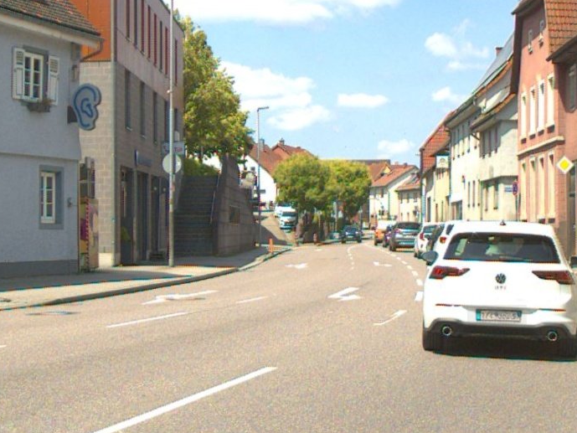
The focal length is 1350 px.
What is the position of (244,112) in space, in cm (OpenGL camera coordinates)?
(-237, 541, -7379)

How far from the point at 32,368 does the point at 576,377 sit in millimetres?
5355

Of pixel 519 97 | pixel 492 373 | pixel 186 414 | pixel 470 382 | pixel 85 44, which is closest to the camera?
pixel 186 414

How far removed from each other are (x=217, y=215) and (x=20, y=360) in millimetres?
40226

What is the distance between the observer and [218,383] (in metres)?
12.3

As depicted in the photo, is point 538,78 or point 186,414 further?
point 538,78

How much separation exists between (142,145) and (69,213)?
13.4 metres

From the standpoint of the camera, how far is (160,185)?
48.8 m

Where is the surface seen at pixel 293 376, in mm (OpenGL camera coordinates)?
(46, -1456, -12937)

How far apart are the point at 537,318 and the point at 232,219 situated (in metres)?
52.2

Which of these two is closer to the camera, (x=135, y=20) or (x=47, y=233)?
(x=47, y=233)

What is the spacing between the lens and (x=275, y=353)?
1506 cm

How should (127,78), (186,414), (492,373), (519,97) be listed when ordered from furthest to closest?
1. (519,97)
2. (127,78)
3. (492,373)
4. (186,414)

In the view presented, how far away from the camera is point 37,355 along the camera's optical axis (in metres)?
14.8

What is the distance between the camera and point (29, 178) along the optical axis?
31786 mm

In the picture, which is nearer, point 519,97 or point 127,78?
point 127,78

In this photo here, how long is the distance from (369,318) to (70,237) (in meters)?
15.0

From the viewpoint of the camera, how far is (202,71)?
68.0m

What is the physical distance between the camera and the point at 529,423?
10364 mm

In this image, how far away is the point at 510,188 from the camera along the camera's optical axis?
6206 centimetres

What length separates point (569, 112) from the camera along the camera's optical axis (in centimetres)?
4719

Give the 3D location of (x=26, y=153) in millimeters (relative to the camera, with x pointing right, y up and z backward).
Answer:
(-6132, 1393, -31429)

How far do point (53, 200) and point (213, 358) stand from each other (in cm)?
1955
